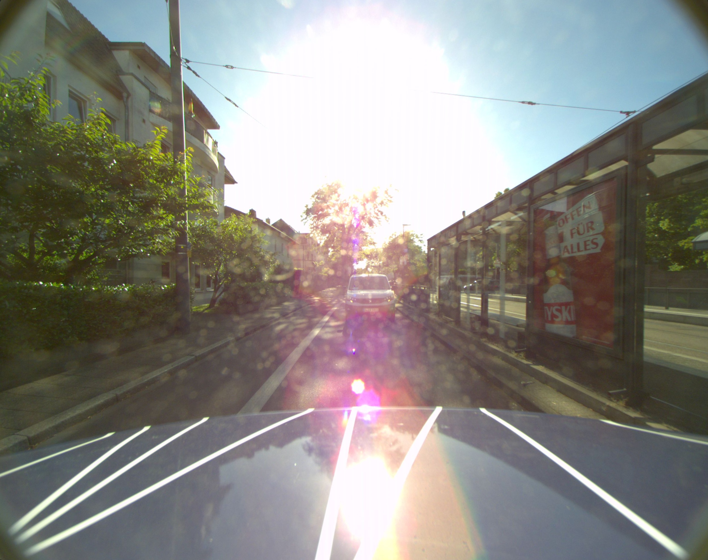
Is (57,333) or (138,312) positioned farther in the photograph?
(138,312)

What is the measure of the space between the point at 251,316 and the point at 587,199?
10757mm

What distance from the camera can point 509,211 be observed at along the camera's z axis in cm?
414

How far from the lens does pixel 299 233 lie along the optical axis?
49.4 metres

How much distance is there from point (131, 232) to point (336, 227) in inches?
1297

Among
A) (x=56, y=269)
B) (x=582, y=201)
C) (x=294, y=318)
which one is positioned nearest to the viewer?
(x=582, y=201)

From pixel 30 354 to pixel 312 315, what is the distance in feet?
28.7

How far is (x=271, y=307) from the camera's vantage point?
13.8m

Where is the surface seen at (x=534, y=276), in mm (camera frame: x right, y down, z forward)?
(2515, -88, 3493)

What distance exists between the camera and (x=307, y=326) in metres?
8.91

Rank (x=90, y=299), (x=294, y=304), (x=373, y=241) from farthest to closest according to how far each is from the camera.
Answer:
1. (x=373, y=241)
2. (x=294, y=304)
3. (x=90, y=299)

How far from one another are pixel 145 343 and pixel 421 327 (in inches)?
279

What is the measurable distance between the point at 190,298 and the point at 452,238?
24.4 feet

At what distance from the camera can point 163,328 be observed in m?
6.07

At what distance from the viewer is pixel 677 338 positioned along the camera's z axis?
7.25 metres

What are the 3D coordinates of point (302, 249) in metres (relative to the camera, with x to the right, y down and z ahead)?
(-9.98, -6.20, 46.68)

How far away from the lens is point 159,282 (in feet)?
37.0

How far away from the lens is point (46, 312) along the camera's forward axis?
373cm

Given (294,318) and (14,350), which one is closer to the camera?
(14,350)

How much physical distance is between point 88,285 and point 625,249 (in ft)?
35.6

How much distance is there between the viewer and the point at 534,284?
351 cm

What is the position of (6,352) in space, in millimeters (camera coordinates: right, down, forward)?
(-4733, 937, 3370)

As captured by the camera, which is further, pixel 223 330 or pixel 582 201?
pixel 223 330
